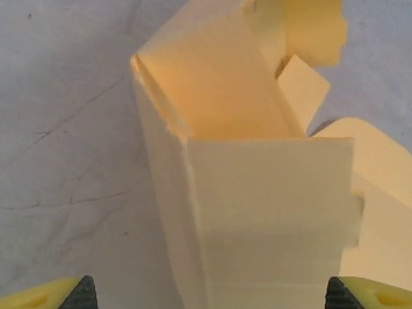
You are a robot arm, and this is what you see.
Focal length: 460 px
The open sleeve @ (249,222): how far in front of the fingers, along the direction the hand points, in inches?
1.1 inches
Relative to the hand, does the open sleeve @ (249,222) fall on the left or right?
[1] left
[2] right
2
